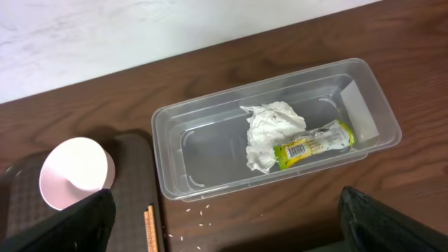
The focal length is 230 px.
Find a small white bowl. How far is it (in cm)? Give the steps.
Location: (78, 167)
Endpoints: (39, 186), (108, 154)
Apparent size = sqrt((108 - 39)^2 + (186 - 154)^2) = 76 px
True size: about 12.3 cm
Depth = focal length * true size / apparent size = 230 * 12.3 / 76 = 37.2 cm
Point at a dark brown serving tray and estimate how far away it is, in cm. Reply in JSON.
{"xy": [25, 210], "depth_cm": 41.0}
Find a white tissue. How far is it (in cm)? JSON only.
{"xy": [276, 122], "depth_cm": 37.8}
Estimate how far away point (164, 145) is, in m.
0.333
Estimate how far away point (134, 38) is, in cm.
41.3
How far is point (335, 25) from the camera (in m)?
0.461
